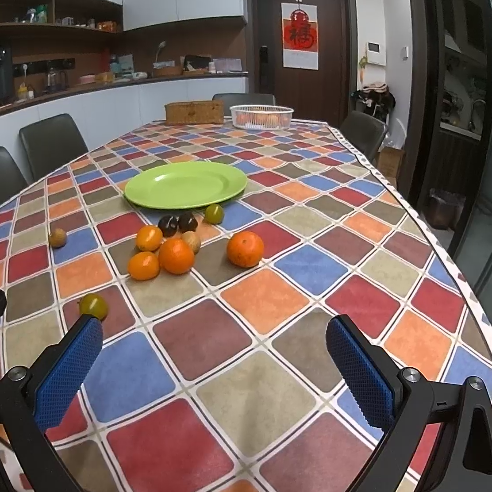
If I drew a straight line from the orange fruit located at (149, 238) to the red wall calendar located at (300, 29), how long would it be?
Around 102.1 inches
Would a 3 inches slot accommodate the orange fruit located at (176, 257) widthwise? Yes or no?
Yes
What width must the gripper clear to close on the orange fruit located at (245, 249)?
Around 1.5 inches
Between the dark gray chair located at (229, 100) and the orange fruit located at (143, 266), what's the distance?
Around 54.2 inches
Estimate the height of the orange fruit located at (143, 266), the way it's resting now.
Around 1.0 inches
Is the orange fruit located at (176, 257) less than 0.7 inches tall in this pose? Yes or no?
No
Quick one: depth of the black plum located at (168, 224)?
Around 13.9 inches
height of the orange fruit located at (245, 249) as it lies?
Around 1.3 inches
